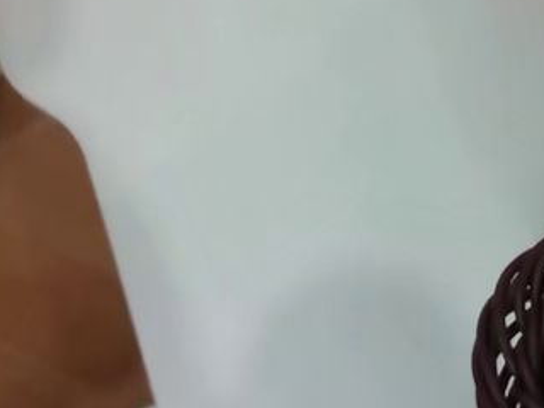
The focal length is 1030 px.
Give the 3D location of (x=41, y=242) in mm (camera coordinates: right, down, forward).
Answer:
(-321, 53, 1505)

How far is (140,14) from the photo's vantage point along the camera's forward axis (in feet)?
1.436

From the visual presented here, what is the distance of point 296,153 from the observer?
1.271ft

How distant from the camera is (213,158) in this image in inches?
15.81

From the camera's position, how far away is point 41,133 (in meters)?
1.576

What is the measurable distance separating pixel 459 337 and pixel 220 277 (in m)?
0.094

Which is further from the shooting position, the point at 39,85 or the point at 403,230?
the point at 39,85

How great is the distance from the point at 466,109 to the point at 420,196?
0.036m

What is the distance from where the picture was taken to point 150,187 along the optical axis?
40.9 centimetres

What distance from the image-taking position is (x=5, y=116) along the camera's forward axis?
63.52 inches

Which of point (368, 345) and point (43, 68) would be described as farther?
point (43, 68)

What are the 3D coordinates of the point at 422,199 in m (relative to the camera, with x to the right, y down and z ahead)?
(0.053, -0.001, 0.361)

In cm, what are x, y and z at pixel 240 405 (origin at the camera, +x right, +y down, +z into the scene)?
(-1.1, 7.0, 36.6)

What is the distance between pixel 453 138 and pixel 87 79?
0.161 meters

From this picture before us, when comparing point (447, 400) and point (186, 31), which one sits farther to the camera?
point (186, 31)

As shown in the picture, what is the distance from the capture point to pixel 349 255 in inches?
14.41

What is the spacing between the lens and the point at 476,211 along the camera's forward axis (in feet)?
1.154

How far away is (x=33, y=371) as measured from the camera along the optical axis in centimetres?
143.9

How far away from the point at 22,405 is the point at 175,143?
1098mm

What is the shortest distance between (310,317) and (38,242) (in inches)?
46.91
